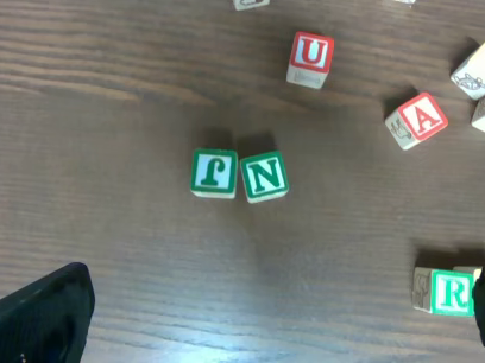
If the image is given a quarter turn counterclockwise, would the red-lettered cube located at <417, 120> end up above or below the green-lettered cube located at <214, 161>?
A) below B) above
B)
After releasing the red-lettered cube located at <417, 120>, which way in the camera image should the wrist move to get to the green-lettered cube located at <214, 161>, right or left?
A) right B) left
B)
